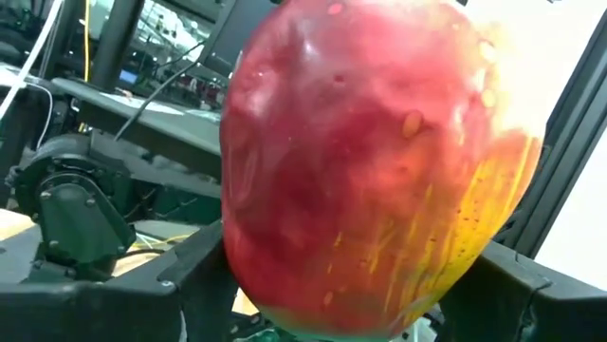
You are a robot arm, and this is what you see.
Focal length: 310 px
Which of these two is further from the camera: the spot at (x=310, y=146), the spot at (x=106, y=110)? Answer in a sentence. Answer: Measured from the camera, the farther of the spot at (x=310, y=146) and the spot at (x=106, y=110) is the spot at (x=106, y=110).
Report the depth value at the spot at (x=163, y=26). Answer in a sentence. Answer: The spot at (x=163, y=26) appears at a camera distance of 112.6 in.
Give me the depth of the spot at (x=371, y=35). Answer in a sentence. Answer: Measured from the camera, the spot at (x=371, y=35) is 2.4 in away.
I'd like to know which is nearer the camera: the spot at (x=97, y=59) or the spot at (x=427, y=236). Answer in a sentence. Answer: Checking the spot at (x=97, y=59) against the spot at (x=427, y=236), the one with less depth is the spot at (x=427, y=236).
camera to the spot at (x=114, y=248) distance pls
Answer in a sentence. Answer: In this image, the depth of the spot at (x=114, y=248) is roughly 9.2 in.
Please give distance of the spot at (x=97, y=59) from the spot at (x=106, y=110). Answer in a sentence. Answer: distance from the spot at (x=97, y=59) to the spot at (x=106, y=110) is roughly 5.5 in
